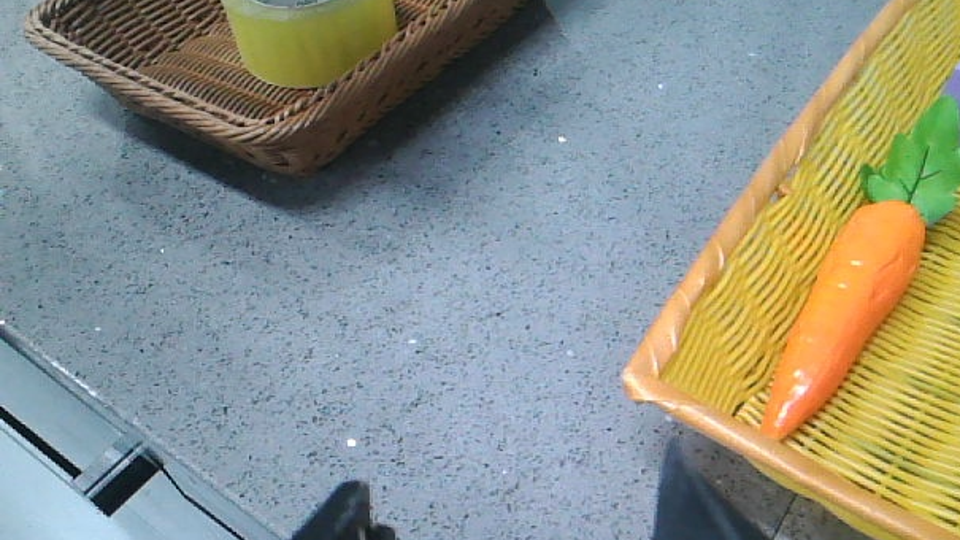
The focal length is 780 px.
If air were blown at the roll near column 308, row 15 from the photo's middle outward, which way would the roll near column 308, row 15 be pushed, left or right? left
Would shifting the toy carrot near column 868, row 266 to the right, in the camera's view, reduce its clearance from the roll near column 308, row 15? no
